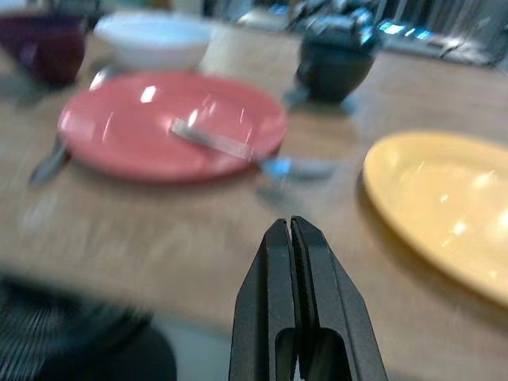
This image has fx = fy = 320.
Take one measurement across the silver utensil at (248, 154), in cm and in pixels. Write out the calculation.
Physical size ~ 13.4 cm
Endpoints: (175, 133), (327, 177)
Size in pixels = sqrt((327 - 175)**2 + (177 - 133)**2) = 158 px
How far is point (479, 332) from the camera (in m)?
0.16
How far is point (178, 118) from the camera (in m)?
0.31
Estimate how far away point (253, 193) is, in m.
0.23
